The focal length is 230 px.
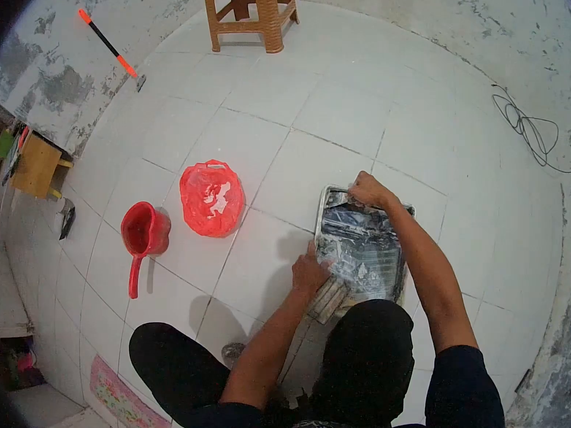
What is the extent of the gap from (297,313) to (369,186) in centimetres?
31.4

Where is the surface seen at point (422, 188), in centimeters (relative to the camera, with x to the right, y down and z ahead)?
(46.5, -8.7, 65.9)

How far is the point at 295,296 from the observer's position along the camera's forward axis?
1.569 feet

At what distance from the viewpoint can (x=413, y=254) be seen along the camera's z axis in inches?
14.39

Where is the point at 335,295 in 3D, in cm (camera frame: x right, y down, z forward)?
(12.2, 20.6, 52.7)

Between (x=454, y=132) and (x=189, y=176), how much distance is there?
3.324 feet

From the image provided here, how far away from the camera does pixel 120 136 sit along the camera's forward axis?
79.0cm

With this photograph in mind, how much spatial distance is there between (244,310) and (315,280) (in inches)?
9.76

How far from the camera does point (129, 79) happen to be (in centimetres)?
84.6

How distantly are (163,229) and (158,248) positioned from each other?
61mm

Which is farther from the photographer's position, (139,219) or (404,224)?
(139,219)

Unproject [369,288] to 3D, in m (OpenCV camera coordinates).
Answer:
(0.229, 0.205, 0.562)

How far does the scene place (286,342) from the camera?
1.205 feet

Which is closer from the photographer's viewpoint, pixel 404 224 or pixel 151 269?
pixel 404 224

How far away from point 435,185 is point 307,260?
0.530m

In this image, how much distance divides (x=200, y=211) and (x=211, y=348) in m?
0.429

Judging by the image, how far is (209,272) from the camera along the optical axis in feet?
2.111

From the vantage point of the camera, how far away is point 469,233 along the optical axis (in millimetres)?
608

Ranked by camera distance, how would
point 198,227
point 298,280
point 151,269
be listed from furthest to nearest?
point 151,269
point 198,227
point 298,280

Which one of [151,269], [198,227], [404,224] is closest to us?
[404,224]

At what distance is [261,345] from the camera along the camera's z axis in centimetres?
33.4

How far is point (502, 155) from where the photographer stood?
0.645 m
